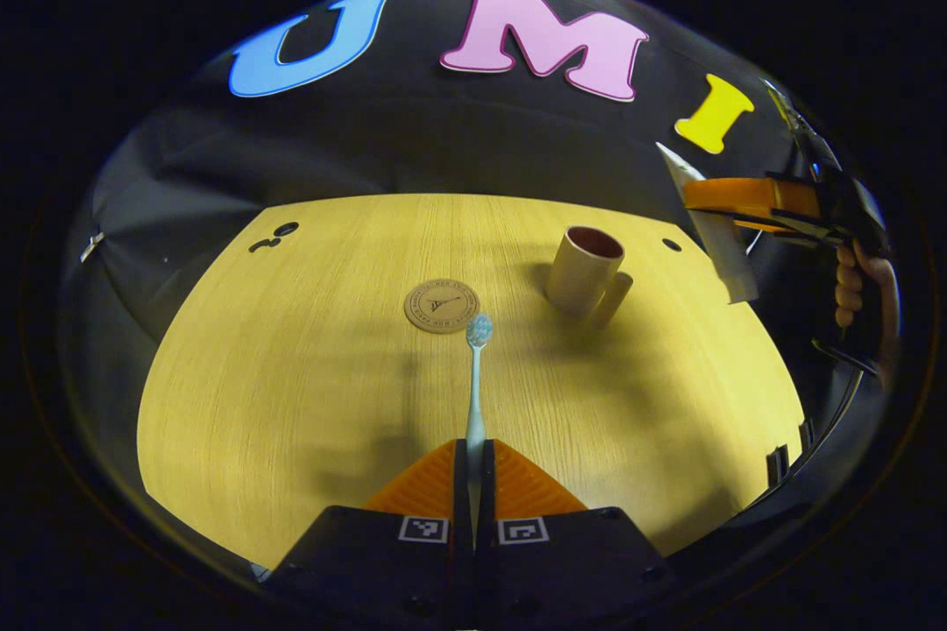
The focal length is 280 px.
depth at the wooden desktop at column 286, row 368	24.7 cm
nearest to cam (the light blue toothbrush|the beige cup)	the light blue toothbrush
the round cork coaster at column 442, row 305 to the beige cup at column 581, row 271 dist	16.9 cm
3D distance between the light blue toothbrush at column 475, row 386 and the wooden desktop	22.3 cm
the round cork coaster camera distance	33.2 cm
